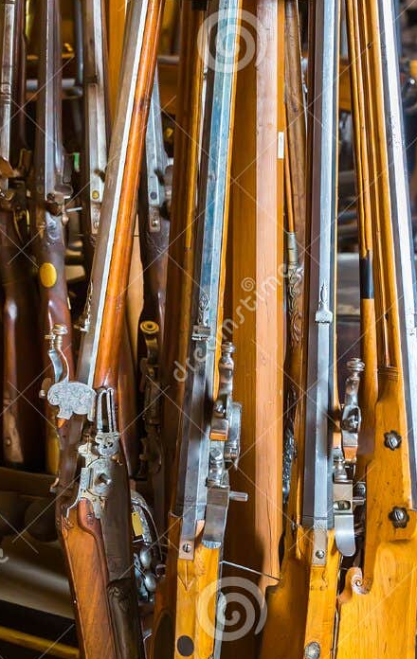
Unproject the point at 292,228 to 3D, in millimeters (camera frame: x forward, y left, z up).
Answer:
(1777, -99, 120)

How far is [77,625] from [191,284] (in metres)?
0.42

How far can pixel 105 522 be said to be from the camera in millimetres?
1723

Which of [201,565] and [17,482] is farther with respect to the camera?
[17,482]

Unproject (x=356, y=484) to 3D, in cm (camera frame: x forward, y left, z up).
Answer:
(175, -17, -18)

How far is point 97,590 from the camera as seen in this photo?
5.65ft

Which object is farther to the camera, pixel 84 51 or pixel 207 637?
pixel 84 51

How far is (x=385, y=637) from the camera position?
1.76 m

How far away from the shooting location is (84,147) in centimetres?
224

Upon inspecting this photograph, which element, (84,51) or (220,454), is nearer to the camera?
(220,454)

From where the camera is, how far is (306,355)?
65.7 inches

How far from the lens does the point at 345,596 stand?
1757mm

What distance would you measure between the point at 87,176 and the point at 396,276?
0.69 metres

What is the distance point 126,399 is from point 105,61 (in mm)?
533

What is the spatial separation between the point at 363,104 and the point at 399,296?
22 centimetres

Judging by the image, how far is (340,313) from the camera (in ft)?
7.86

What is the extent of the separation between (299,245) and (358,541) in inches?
13.8

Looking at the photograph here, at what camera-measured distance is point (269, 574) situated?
68.8 inches

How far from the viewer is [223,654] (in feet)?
5.84

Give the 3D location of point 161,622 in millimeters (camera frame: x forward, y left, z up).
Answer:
(1704, 54, -327)

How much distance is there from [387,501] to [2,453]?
2.75 feet
